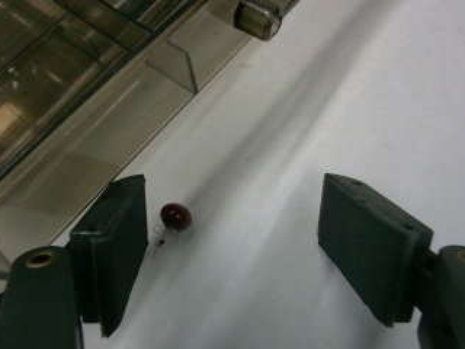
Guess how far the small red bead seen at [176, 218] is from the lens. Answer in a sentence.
In this image, the depth of the small red bead seen at [176, 218] is roughly 0.111 m.
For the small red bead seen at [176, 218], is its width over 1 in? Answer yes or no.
No.
